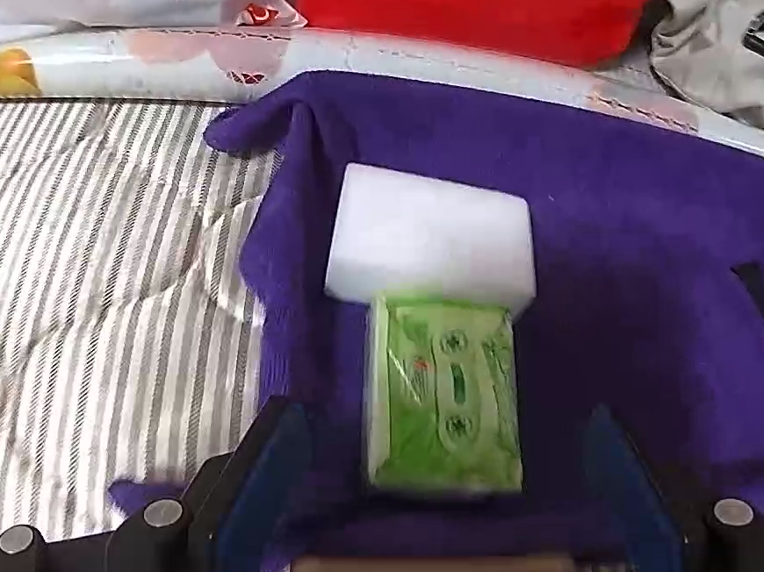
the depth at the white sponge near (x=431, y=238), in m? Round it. 0.21 metres
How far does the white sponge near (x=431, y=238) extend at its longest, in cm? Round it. 8 centimetres
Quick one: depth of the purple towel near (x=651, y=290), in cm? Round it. 27 centimetres
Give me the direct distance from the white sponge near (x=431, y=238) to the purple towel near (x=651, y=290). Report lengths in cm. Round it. 13 centimetres
